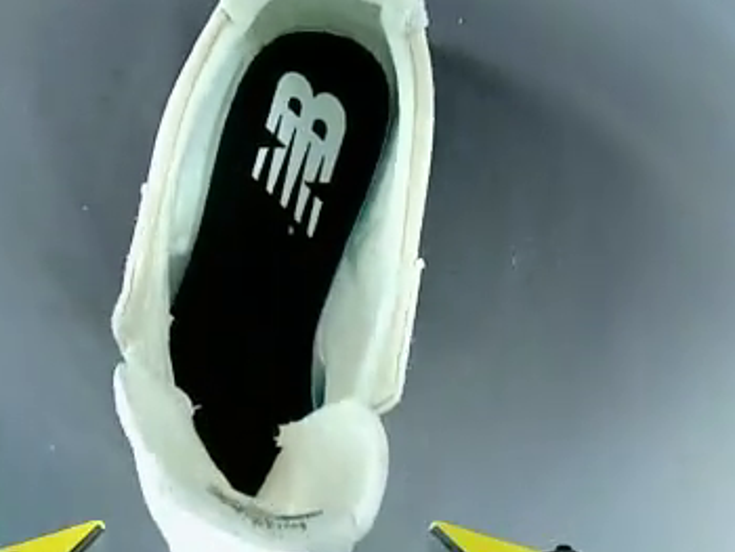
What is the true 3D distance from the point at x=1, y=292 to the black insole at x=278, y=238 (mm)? 177 mm
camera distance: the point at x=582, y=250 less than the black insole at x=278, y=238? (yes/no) No
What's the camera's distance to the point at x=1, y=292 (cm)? 19.2 cm
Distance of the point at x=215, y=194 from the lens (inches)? 6.3 in
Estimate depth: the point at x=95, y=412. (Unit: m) 0.212 m
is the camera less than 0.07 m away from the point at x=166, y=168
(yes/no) No
